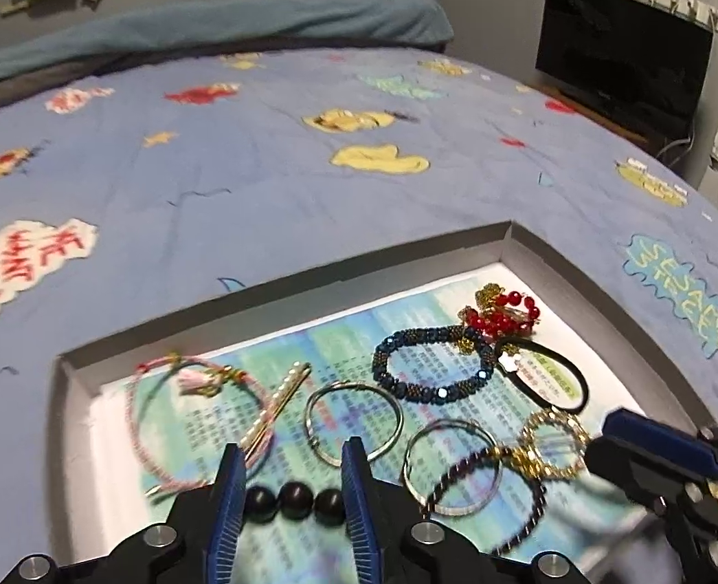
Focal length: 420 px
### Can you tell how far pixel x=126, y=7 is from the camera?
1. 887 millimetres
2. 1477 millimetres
2

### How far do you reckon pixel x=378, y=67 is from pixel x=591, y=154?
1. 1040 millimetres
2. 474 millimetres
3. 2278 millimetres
2

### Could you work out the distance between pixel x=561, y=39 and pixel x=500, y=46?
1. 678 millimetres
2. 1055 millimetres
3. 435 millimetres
3

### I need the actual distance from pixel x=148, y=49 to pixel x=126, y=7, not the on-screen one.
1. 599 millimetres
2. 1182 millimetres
2

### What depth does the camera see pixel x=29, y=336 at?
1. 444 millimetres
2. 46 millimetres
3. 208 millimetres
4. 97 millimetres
3

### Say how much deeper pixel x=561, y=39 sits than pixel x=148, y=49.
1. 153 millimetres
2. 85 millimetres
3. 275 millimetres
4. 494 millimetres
4

